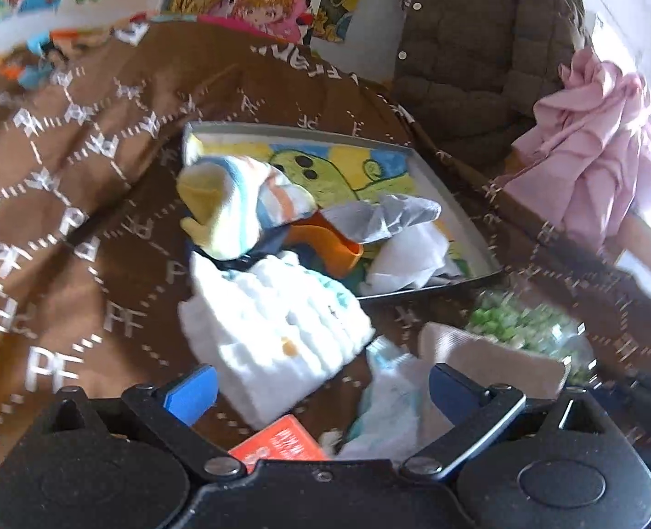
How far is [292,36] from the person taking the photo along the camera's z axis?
82.0cm

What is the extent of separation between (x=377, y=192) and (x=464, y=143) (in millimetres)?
323

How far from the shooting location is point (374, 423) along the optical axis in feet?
0.649

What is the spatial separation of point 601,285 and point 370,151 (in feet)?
1.269

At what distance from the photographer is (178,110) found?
38.0 centimetres

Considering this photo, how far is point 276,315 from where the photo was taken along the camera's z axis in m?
0.229

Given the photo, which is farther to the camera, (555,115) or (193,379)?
(555,115)

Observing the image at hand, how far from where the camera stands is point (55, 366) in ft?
0.478

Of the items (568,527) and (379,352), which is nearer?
(568,527)

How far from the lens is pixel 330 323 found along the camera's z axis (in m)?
0.248

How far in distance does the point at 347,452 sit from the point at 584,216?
47.8 cm

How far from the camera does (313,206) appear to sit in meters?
0.311

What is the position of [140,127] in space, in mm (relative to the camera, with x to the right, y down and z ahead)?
(-210, -159, 331)

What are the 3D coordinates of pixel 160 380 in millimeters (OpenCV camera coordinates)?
(-114, 78, 207)

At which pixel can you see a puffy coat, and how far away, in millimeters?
(479,46), 585 millimeters

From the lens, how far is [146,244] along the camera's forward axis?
28.4 cm

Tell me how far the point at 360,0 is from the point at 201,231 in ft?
3.213

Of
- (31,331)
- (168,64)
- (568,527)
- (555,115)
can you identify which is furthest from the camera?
(555,115)
